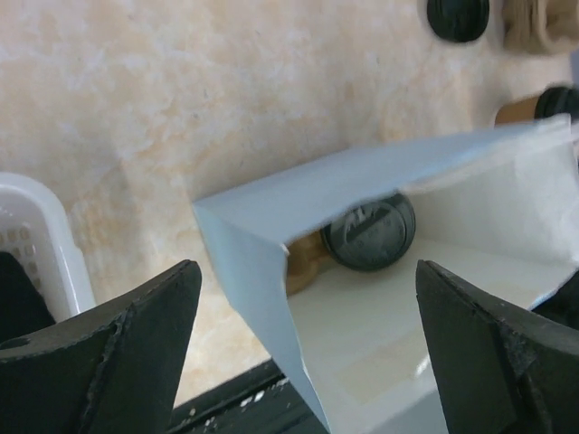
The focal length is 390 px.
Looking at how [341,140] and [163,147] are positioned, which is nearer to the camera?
[163,147]

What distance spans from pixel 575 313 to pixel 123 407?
1.780 feet

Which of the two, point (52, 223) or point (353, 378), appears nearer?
point (353, 378)

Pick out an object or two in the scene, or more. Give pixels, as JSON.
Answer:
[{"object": "pale blue paper bag", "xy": [351, 176]}]

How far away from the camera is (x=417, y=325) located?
0.884ft

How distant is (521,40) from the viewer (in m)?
0.52

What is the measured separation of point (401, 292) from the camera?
31.5 cm

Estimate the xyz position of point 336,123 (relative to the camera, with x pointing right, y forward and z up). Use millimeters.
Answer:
(57, 476, 114)

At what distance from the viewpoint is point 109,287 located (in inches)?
15.72

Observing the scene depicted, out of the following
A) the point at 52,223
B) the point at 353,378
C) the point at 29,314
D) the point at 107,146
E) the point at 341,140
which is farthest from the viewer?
the point at 341,140

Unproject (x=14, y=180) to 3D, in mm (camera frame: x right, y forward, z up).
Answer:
(-189, 275, 25)

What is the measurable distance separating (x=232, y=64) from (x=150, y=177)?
0.489 ft

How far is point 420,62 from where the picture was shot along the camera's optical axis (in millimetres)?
513

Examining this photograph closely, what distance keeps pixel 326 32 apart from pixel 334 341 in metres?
0.36

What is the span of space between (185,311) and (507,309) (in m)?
0.10

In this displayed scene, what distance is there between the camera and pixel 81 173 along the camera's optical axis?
38.2cm

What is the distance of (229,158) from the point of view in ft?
1.42

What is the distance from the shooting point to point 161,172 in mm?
408
